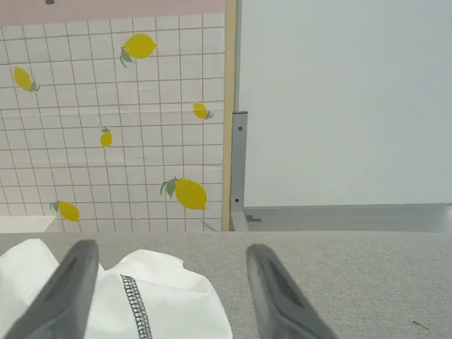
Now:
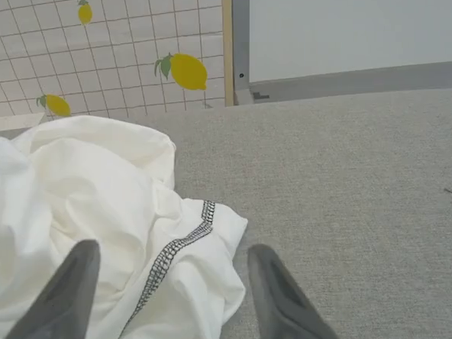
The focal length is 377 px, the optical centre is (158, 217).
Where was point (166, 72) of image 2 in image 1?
[171, 193]
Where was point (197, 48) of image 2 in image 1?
[199, 175]
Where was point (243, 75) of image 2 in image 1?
[238, 200]
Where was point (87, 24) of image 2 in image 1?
[106, 148]
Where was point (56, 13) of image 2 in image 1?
[80, 135]
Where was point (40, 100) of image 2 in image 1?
[53, 205]
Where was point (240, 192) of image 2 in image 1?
[236, 309]
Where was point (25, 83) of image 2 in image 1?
[43, 189]
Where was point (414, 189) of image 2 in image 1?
[387, 319]
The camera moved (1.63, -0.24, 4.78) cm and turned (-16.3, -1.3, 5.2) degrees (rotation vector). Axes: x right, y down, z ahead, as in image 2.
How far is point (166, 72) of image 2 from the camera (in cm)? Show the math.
Match in image 1: (171, 193)
Lens distortion: small
With the camera's turn undone = (171, 193) rotated by (16.3, 1.3, -5.2) degrees = (173, 79)
Shift in x = 173 - 166 = 7 px, too small to triangulate
Depth by eye ≈ 87.2 cm
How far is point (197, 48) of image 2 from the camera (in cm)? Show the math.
Match in image 1: (199, 175)
Lens distortion: small
With the camera's turn undone = (199, 175) rotated by (16.3, 1.3, -5.2) degrees = (202, 55)
Shift in y = 55 - 48 = 7 px, too small to triangulate
Depth by eye ≈ 82.8 cm
